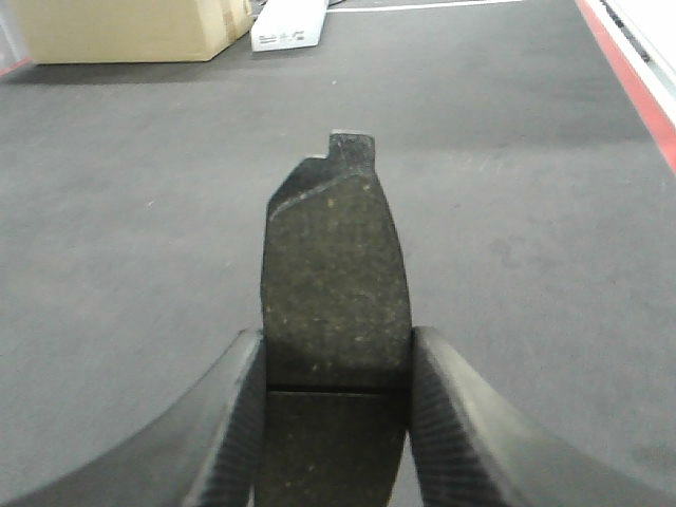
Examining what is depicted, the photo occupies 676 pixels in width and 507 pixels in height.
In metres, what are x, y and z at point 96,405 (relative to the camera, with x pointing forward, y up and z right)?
(0.408, -0.132, -0.187)

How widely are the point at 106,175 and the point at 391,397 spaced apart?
692 millimetres

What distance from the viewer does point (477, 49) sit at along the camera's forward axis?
0.971 metres

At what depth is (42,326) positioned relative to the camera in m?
0.487

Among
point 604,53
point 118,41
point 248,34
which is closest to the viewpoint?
point 604,53

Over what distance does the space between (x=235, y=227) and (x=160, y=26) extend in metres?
0.678

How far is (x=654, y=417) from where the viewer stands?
0.345 meters

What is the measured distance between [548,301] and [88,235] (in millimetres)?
495

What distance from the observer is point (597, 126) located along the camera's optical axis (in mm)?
677

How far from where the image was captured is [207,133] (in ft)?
2.614

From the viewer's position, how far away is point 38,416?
406 mm

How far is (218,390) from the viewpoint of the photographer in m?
0.093

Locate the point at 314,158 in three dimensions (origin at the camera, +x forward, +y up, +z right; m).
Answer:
(0.133, 0.020, -0.006)

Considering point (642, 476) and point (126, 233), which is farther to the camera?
point (126, 233)

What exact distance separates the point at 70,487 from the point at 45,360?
17.62 inches

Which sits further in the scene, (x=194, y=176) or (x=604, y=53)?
(x=604, y=53)

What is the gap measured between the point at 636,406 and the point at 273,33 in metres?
0.966

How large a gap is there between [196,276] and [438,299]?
0.782ft

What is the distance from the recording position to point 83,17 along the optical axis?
1.087 m

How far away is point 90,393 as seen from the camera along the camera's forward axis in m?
0.417

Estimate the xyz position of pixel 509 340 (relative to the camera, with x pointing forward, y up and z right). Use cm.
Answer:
(41.0, -8.2, 13.6)

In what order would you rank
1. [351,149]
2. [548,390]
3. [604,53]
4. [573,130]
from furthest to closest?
[604,53]
[573,130]
[548,390]
[351,149]

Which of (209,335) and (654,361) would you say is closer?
(654,361)
